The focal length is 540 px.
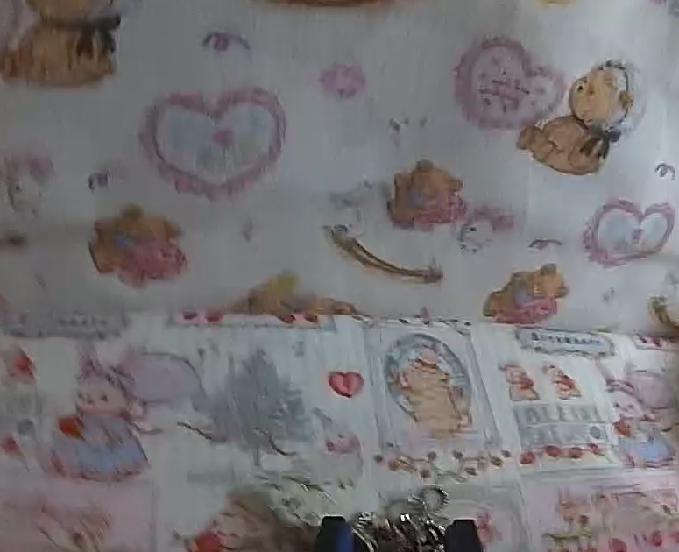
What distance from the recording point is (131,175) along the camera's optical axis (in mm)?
134

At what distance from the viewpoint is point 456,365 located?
0.169 m

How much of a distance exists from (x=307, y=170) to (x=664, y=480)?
15.0 centimetres

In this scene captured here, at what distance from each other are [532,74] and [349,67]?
4.5 cm

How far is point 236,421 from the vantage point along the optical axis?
0.464ft

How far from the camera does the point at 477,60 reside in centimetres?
12.2

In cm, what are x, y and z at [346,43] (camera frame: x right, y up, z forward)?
(0.1, 5.5, 11.8)

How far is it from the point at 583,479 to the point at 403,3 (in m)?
0.141

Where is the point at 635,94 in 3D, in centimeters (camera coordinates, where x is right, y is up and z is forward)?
(7.9, 5.5, 12.8)

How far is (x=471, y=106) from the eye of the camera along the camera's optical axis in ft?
0.431

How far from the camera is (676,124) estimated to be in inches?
5.29

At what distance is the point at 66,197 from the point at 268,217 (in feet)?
0.190

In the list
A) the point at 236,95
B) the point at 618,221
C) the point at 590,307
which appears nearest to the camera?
the point at 236,95

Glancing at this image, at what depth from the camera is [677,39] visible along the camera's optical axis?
115mm

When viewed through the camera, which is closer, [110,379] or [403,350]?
[110,379]

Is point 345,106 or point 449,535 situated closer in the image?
point 449,535

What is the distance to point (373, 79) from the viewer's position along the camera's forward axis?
125 millimetres

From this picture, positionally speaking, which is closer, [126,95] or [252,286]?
[126,95]

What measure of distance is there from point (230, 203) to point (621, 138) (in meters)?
0.112

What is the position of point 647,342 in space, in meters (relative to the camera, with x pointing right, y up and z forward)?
(0.128, -0.023, 0.197)

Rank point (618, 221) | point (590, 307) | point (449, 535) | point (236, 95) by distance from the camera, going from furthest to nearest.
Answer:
point (590, 307), point (618, 221), point (236, 95), point (449, 535)

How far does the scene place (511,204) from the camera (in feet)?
0.504

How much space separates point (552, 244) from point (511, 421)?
0.193 ft
